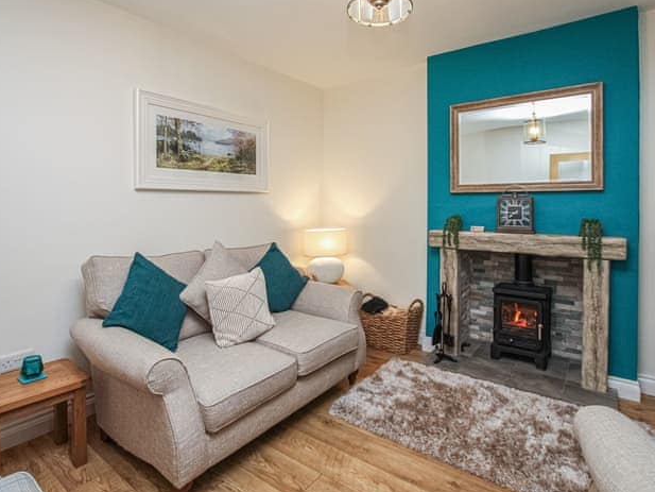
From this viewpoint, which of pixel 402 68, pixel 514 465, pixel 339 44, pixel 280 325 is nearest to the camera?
pixel 514 465

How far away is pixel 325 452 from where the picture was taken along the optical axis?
2.08 m

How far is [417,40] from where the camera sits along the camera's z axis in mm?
3016

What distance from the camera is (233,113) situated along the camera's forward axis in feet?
10.6

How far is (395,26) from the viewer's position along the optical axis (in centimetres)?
278

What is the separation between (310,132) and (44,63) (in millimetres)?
2392

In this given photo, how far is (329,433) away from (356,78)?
3.16 m

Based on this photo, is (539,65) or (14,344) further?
(539,65)

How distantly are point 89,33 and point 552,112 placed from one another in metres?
3.16

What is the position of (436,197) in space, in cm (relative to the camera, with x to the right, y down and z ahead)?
(95, -43, 342)

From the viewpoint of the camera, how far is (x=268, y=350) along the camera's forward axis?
221cm

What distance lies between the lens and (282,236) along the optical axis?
12.5 ft

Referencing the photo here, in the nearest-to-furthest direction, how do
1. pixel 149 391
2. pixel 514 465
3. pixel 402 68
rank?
pixel 149 391, pixel 514 465, pixel 402 68

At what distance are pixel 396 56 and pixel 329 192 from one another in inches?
58.4

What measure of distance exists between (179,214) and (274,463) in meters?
1.81

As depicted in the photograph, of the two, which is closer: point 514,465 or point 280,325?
point 514,465

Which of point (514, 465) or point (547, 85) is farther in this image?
point (547, 85)

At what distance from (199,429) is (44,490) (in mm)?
803

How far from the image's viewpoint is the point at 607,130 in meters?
2.69

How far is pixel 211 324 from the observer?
7.84ft

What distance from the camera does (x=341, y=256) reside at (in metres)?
4.05

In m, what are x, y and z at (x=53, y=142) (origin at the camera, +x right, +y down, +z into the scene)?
(-1.56, -0.59, 2.21)

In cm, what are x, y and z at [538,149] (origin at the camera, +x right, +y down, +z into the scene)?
(159, -73, 296)
